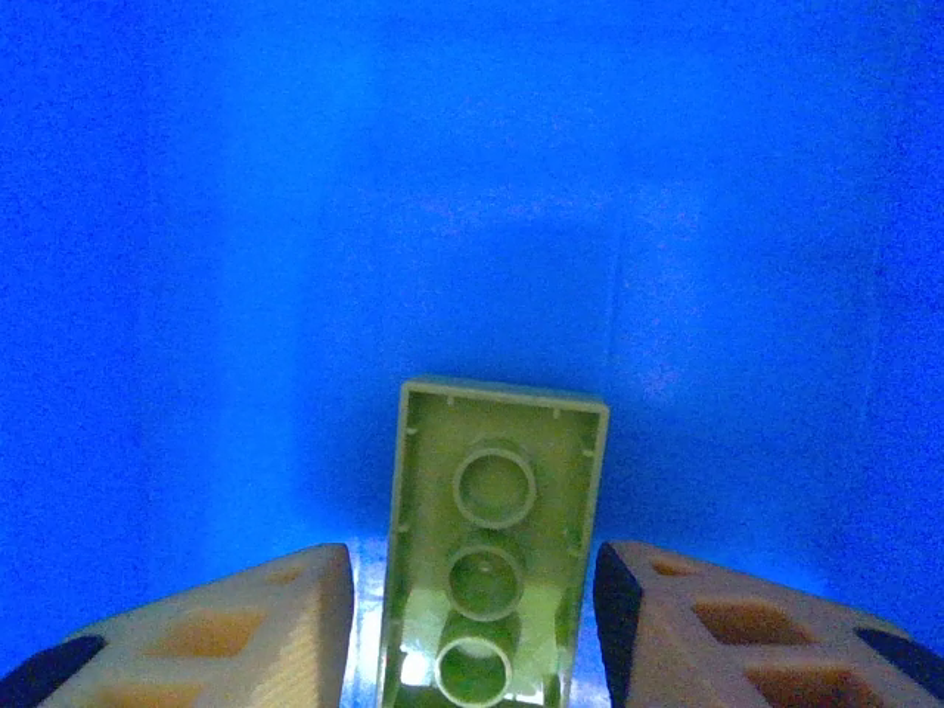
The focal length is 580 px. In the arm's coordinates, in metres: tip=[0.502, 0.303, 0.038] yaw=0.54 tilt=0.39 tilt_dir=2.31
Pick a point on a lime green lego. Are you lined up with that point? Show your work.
Lime green lego: pixel (496, 480)
Spot straight below the gripper: (474, 574)
Gap right in the picture ~ 0.003 m
Gap up in the picture ~ 0.015 m
Picture right, in the arm's axes = (cos(yaw), sin(yaw)) = (cos(0.54), sin(0.54)) = (0.858, 0.514)
Picture up, in the arm's axes = (-sin(yaw), cos(yaw)) = (-0.514, 0.858)
Move = gap right * picture right + gap up * picture up = 0.003 * (0.858, 0.514) + 0.015 * (-0.514, 0.858) = (-0.005, 0.014) m
New position = tip + move = (0.502, 0.303) + (-0.005, 0.014) = (0.497, 0.317) m
Length of the move = sqrt((-0.005)**2 + 0.014**2) = 0.015 m
Lined up (within 0.02 m)? 0.015 < 0.02, so yes
